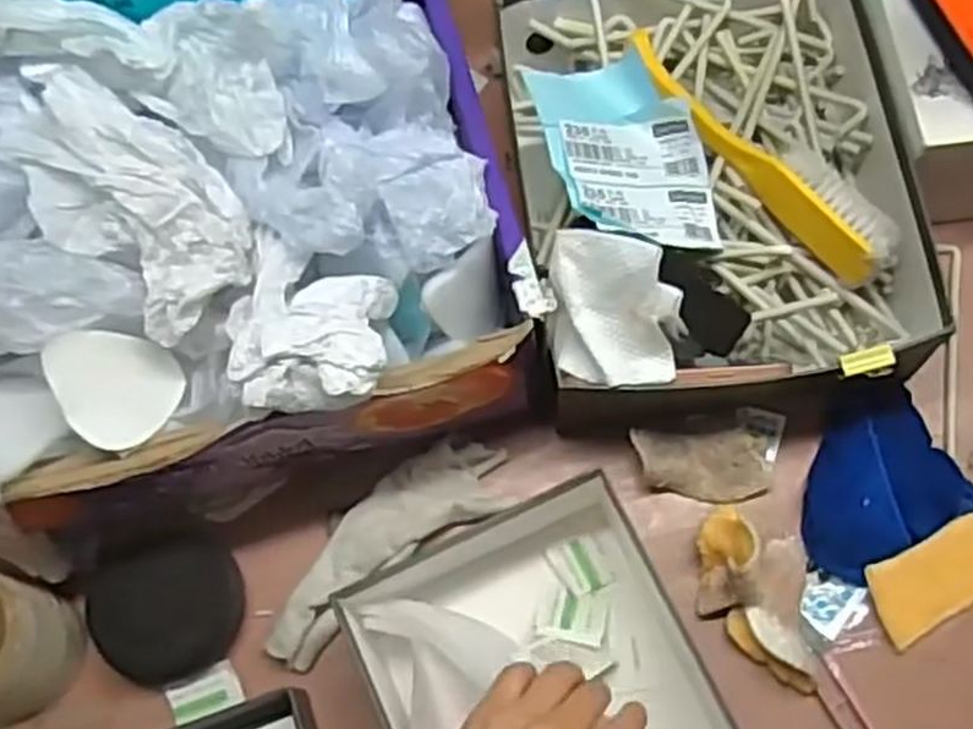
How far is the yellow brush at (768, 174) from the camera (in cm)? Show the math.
Edges: (631, 39), (877, 272)
Actual span parallel to the image plane ~ 23.0 cm
Span in pixels = sqrt((877 - 631)**2 + (272 - 39)**2) = 339 px
Focal length ~ 960 px
Distance from the camera = focal length * actual span / span in pixels = 960 * 23.0 / 339 = 65.1 cm
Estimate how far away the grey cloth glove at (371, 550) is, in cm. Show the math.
Edges: (265, 649), (504, 453)
Actual span parallel to the image plane ~ 20.2 cm
Span in pixels = sqrt((504 - 265)**2 + (649 - 453)**2) = 309 px
Distance from the camera = focal length * actual span / span in pixels = 960 * 20.2 / 309 = 62.8 cm
